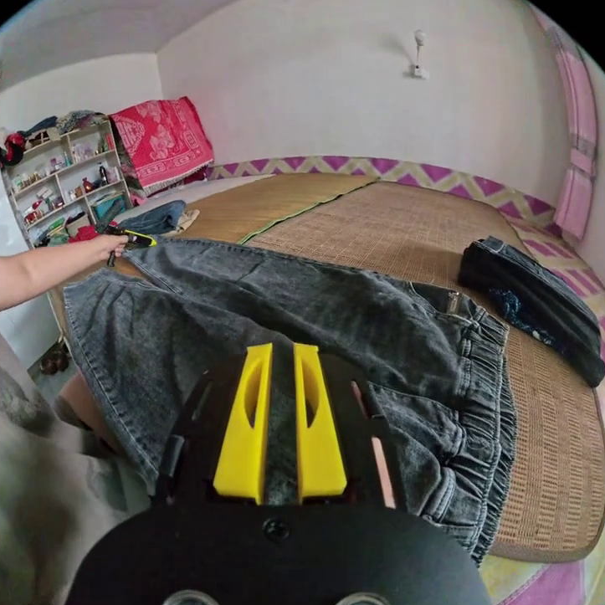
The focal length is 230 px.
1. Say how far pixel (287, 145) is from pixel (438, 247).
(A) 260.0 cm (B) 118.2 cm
A
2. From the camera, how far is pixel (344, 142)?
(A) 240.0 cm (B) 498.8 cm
A
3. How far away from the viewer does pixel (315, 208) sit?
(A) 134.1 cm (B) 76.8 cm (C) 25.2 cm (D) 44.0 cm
A
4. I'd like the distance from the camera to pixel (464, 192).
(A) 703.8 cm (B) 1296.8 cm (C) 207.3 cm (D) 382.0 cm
C
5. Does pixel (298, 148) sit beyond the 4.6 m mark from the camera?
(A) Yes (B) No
B
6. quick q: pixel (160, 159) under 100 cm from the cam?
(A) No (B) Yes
A
